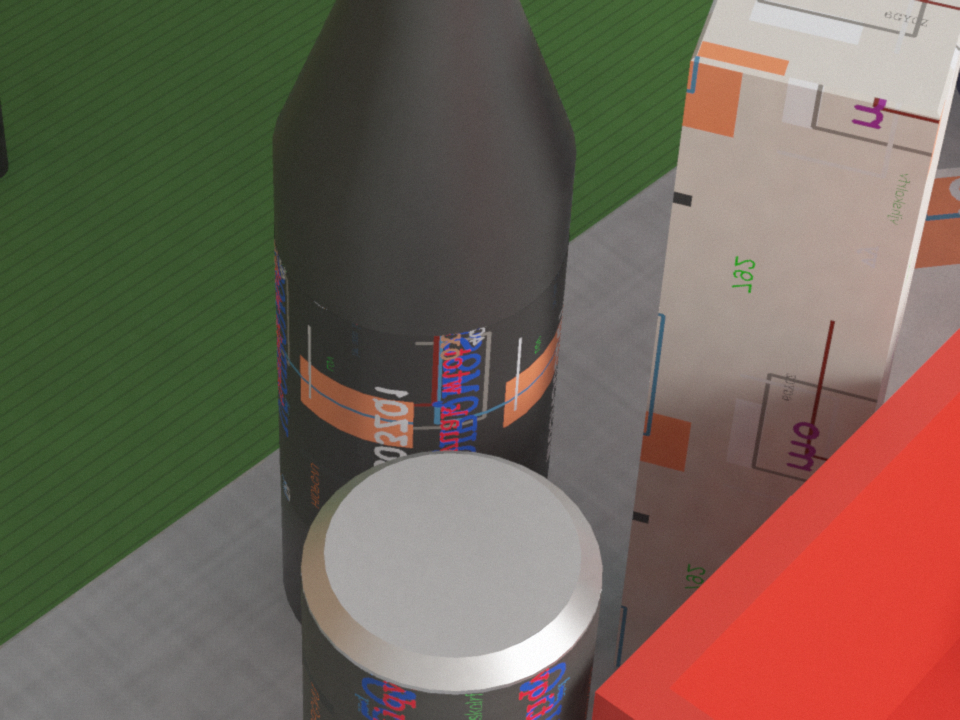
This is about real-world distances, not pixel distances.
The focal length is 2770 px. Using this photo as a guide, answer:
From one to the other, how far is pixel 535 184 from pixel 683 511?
0.09 meters

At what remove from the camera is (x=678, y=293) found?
0.54 meters

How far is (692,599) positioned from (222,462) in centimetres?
114.5

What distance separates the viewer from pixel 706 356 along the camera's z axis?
0.55 metres

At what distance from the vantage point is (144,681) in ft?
2.05

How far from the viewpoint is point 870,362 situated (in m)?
0.54

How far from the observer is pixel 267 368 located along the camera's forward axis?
167.6 centimetres

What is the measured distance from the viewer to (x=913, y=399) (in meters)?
0.53

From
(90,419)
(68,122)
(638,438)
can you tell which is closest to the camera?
(638,438)

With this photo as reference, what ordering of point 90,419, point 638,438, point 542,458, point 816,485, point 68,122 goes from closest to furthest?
point 816,485 < point 542,458 < point 638,438 < point 90,419 < point 68,122

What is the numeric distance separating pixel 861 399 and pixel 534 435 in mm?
77

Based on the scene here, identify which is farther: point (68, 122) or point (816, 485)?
point (68, 122)

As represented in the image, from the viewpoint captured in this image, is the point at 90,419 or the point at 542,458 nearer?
the point at 542,458

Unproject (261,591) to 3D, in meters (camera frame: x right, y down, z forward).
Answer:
(-0.051, 0.054, 0.643)

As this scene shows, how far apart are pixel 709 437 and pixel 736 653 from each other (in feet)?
0.23

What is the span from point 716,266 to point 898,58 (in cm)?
5.8

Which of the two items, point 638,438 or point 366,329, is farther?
point 638,438

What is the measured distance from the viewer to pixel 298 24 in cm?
188.3

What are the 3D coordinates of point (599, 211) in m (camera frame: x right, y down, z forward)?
(0.077, -0.095, 1.775)

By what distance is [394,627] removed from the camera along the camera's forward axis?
0.47 metres

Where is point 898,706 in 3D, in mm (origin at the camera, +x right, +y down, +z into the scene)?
(94, 78, 625)

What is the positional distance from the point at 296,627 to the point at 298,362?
92 millimetres

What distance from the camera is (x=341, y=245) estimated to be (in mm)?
530
